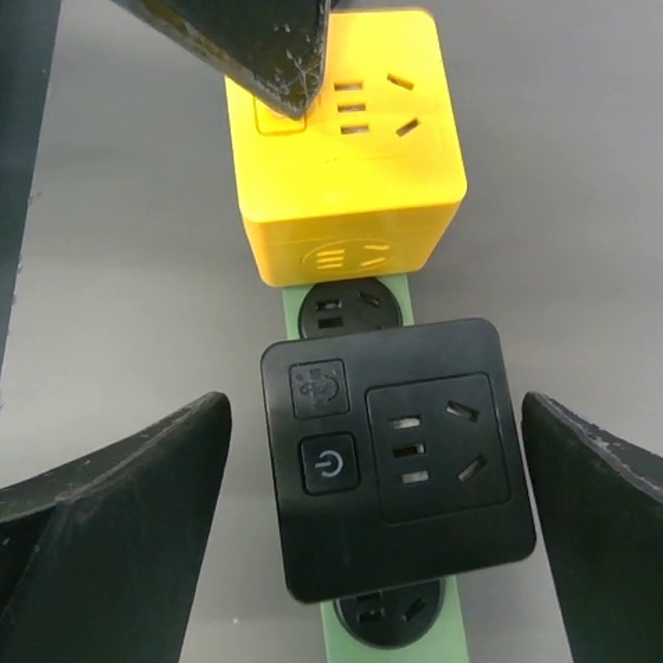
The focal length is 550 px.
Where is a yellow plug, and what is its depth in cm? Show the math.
Location: (353, 189)
Edge pixels: (233, 161), (456, 131)
Size in the image = √((456 - 233)² + (161 - 131)²) = 225 px
Actual size ≈ 5.8 cm
Distance from the camera = focal length × actual size / size in the image = 550 × 5.8 / 225 = 14.2 cm
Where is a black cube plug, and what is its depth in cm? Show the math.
Location: (399, 474)
Edge pixels: (382, 329), (413, 583)
Size in the image = √((413 - 382)² + (583 - 329)²) = 256 px
Actual size ≈ 5.7 cm
Distance from the camera = focal length × actual size / size in the image = 550 × 5.7 / 256 = 12.2 cm
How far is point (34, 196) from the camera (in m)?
0.213
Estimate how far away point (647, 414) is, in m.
0.229
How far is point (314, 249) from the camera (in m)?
0.155
